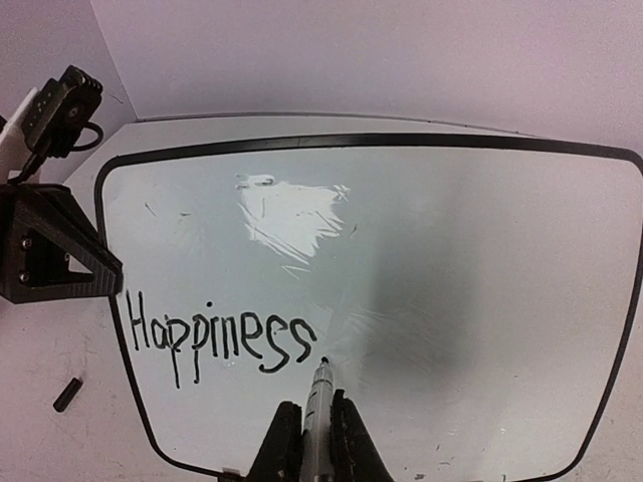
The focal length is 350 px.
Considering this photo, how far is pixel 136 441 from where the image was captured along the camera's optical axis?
239 mm

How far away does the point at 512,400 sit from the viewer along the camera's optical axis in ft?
0.494

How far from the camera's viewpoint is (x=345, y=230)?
5.80 inches

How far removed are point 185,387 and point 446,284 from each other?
0.154 meters

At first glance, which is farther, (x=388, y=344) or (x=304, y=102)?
(x=304, y=102)

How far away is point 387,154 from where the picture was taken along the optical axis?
137mm

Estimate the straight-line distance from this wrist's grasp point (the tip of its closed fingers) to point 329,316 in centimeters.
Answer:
6.6

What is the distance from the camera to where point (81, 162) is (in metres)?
0.643

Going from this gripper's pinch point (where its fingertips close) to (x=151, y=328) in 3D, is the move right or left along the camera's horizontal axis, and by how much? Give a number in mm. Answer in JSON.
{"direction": "left", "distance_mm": 93}

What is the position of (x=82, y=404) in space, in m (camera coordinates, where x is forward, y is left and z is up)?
(0.265, 0.228, -0.160)

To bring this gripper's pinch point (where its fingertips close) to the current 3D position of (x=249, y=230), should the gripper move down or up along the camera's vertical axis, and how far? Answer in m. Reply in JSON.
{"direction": "up", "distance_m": 0.057}

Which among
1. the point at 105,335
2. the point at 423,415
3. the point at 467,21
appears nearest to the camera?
the point at 423,415

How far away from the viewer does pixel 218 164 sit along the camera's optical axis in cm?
14.9

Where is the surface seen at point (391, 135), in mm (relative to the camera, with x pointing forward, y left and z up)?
(138, -33, 45)

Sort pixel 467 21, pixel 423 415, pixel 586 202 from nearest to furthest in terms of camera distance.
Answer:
1. pixel 586 202
2. pixel 423 415
3. pixel 467 21

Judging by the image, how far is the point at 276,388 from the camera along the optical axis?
0.563 ft

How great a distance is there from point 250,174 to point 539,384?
0.181 m

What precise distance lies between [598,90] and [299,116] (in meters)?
0.507

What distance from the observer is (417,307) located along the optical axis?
15.0 centimetres

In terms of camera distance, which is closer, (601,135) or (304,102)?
(601,135)

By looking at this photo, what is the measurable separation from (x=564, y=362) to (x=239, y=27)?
2.086ft

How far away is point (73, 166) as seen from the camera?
2.046 feet

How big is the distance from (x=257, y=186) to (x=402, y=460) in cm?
16.8

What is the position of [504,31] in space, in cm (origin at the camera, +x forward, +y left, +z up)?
(37.9, -27.2, 30.0)

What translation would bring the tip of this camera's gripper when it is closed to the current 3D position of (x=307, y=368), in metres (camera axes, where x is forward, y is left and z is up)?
(0.072, 0.005, -0.012)

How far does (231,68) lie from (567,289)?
0.642 metres

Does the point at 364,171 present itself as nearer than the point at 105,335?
Yes
